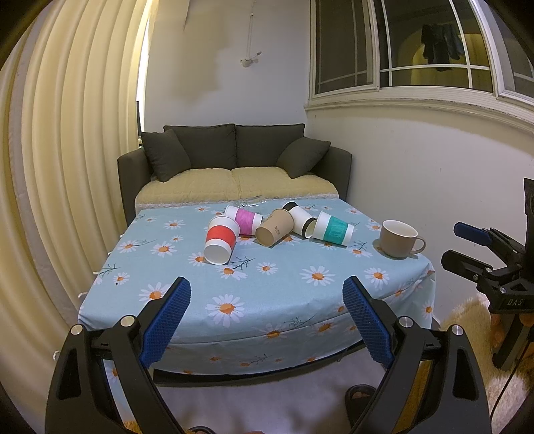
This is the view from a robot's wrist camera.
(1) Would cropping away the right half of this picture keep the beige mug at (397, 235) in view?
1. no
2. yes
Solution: 1
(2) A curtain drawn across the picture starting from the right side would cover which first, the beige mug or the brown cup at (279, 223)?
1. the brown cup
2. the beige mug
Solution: 2
